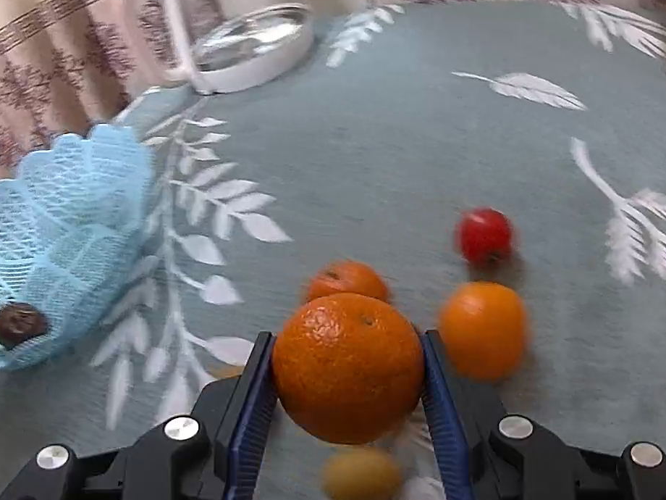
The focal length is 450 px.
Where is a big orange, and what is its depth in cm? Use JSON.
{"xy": [346, 358], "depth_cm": 9.8}
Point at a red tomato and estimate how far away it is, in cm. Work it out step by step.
Location: (483, 230)
Endpoints: (484, 208), (484, 264)
Apparent size = 264 - 208 = 56 px
Real size ≈ 2.7 cm
Depth = focal length × real size / apparent size = 450 × 2.7 / 56 = 21.7 cm
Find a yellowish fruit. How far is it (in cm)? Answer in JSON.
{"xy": [358, 479], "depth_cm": 14.0}
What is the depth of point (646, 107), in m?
0.271
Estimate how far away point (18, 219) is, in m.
0.307
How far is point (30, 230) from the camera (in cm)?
31.1
